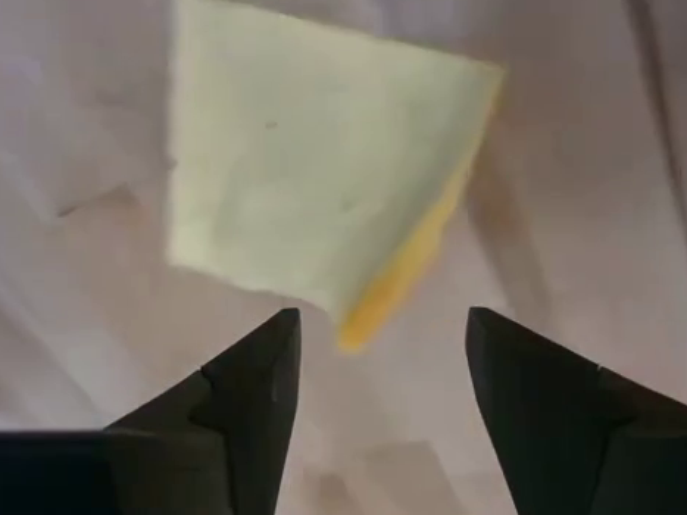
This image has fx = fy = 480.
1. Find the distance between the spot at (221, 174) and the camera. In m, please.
approx. 0.133 metres
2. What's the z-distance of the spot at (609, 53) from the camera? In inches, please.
approx. 3.8 inches
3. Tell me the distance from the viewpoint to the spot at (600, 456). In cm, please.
approx. 6.0 centimetres
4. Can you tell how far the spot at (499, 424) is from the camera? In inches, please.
approx. 3.5 inches
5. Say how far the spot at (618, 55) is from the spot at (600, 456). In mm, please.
approx. 81 millimetres
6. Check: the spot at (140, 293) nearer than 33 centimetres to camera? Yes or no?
yes
